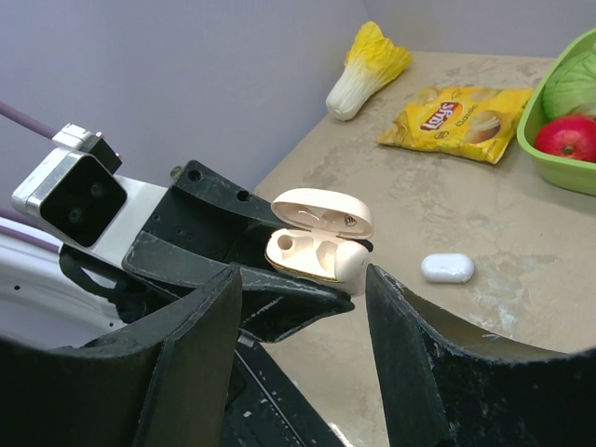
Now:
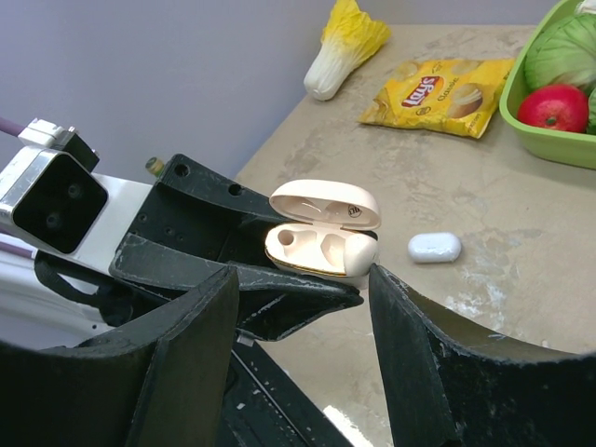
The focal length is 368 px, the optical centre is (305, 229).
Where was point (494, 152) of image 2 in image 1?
[510, 178]
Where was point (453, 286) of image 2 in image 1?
[465, 307]
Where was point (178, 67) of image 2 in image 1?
[207, 82]
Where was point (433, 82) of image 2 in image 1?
[452, 108]
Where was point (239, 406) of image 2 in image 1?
[246, 414]
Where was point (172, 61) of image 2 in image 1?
[202, 77]
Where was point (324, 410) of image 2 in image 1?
[330, 423]
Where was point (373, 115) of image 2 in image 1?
[392, 137]
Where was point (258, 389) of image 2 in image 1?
[265, 398]
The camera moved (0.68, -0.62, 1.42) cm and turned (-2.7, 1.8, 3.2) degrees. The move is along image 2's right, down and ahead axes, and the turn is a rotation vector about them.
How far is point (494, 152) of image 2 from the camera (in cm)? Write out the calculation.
Same point in image 1: (510, 178)
Lens distortion: small
With the camera's turn undone = (510, 178) rotated by (2.7, -1.8, -3.2) degrees = (493, 150)
Disparity in y = 150 − 152 = -2 px, too small to triangulate
Depth ≈ 52.6 cm
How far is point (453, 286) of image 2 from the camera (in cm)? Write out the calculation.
Same point in image 1: (465, 307)
Lens distortion: small
With the camera's turn undone = (465, 307) rotated by (2.7, -1.8, -3.2) degrees = (454, 280)
Disparity in y = 280 − 286 = -6 px, too small to triangulate
Depth ≈ 45.4 cm
